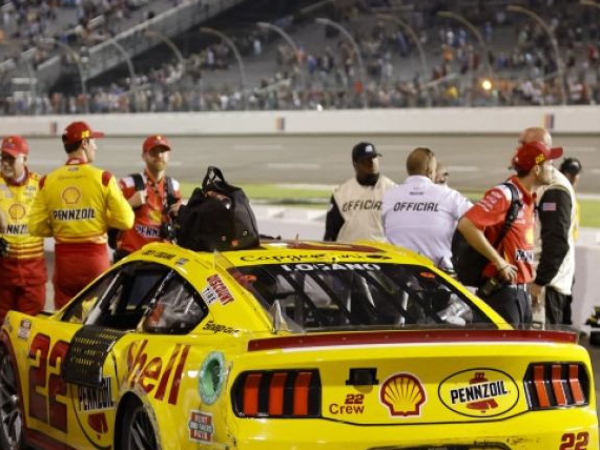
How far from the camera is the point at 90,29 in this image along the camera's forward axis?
205 feet

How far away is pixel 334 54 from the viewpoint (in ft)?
181

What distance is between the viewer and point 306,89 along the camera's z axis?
4750 cm

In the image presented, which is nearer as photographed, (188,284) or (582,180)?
(188,284)

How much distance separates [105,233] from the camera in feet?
36.6

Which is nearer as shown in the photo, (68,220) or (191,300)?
(191,300)

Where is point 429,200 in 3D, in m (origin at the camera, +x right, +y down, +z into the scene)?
(0.86, -0.16, 10.84)

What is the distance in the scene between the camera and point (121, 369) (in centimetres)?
724

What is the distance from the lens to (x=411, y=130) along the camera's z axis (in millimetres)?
43021

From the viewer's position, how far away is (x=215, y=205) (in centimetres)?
786

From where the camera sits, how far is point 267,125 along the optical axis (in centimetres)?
4518

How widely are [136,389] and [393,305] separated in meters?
1.22

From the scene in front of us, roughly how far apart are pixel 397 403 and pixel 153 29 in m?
55.5

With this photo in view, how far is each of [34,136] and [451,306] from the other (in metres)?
43.8

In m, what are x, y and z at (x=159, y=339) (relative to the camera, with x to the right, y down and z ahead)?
(-0.62, 0.51, 7.09)

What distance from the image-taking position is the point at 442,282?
7.54m

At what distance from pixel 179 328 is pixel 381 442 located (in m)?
1.25

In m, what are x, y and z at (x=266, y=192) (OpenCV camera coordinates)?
(-0.71, -0.68, 33.90)

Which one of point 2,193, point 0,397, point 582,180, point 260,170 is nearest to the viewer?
point 0,397

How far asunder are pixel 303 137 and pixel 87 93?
14.9m

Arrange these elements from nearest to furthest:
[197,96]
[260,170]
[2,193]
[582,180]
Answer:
1. [2,193]
2. [582,180]
3. [260,170]
4. [197,96]

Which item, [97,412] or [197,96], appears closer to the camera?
[97,412]

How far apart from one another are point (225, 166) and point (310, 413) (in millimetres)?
34179
